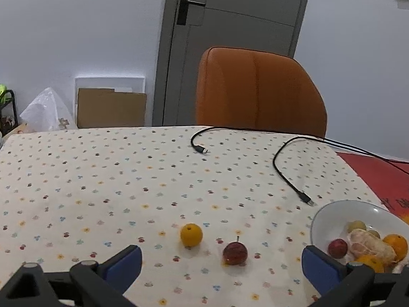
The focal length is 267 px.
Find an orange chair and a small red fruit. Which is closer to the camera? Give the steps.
Orange chair: at (258, 89), depth ≈ 72.0 cm
Small red fruit: at (235, 253), depth ≈ 27.2 cm
Compare the depths: 27.2 < 72.0
Answer: small red fruit
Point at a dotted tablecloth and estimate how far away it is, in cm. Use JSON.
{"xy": [82, 189], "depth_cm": 32.7}
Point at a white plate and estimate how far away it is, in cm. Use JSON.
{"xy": [329, 219], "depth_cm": 32.4}
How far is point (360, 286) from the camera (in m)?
0.08
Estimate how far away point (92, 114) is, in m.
1.49
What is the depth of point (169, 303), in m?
0.23
